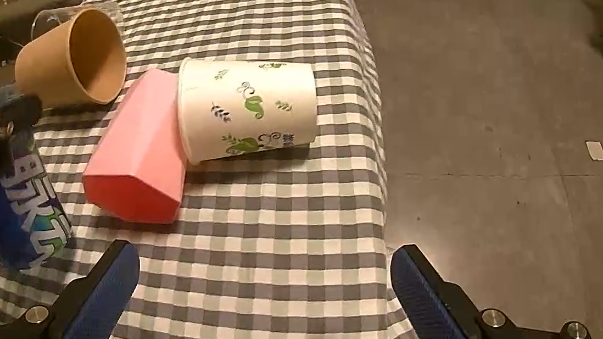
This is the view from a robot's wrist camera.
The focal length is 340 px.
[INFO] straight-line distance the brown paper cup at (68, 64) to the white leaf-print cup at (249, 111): 16 cm
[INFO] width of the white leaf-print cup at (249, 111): 6 cm
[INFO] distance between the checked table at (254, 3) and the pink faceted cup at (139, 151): 24 cm
